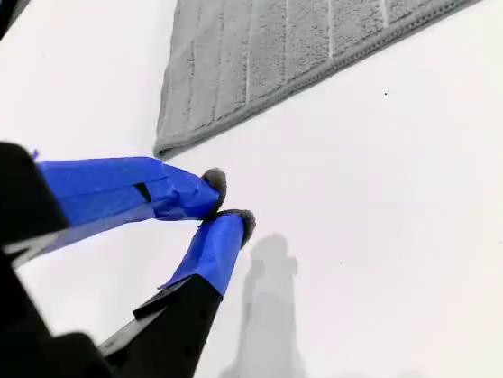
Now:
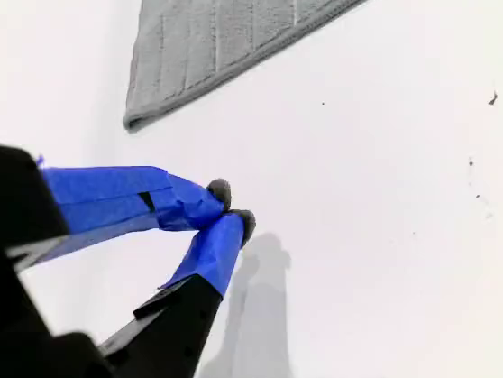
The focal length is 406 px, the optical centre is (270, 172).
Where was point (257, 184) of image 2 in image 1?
[304, 175]
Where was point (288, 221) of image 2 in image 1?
[338, 218]
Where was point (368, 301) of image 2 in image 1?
[434, 317]
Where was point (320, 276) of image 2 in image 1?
[376, 283]
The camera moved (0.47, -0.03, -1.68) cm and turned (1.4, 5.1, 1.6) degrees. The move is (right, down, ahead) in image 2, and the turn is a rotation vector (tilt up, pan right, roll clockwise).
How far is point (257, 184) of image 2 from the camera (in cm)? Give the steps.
Same point in image 1: (304, 175)
Lens distortion: small
With the camera's turn undone = (304, 175) rotated by (-1.4, -5.1, -1.6) degrees = (268, 184)
Shift in x = 268 - 257 = 11 px
Pixels from centre = 268 - 270 = -2 px
Depth = (focal length · move right - pixels from centre · move ahead) / shift = (406 · 0.47 - (-2) · (-1.68)) / 11 = (190.82 - 3.36) / 11 = 187.46 / 11 = 17.0 cm
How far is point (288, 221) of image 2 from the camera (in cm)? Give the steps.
Same point in image 1: (338, 218)
Lens distortion: small
With the camera's turn undone = (338, 218) rotated by (-1.4, -5.1, -1.6) degrees = (303, 226)
Shift in x = 303 - 288 = 15 px
Pixels from centre = 303 - 270 = 33 px
Depth = (focal length · move right - pixels from centre · move ahead) / shift = (406 · 0.47 - 33 · (-1.68)) / 15 = (190.82 - (-55.44)) / 15 = 246.26 / 15 = 16.4 cm
